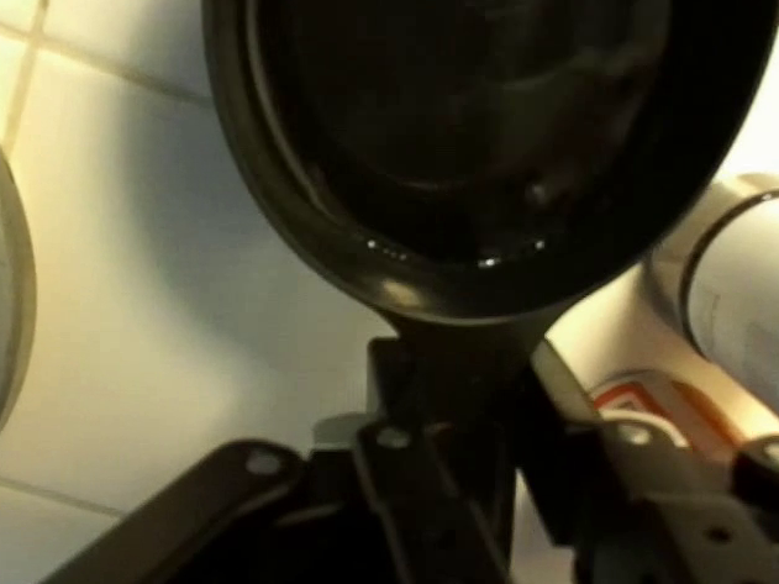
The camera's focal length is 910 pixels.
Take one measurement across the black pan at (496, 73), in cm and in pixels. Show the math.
Actual size ≈ 8.8 cm
Edge pixels: (210, 82), (759, 82)
Size in the image = 759 - 210 = 549 px
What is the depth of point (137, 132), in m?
0.203
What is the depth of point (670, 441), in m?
0.128
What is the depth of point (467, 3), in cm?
16.3
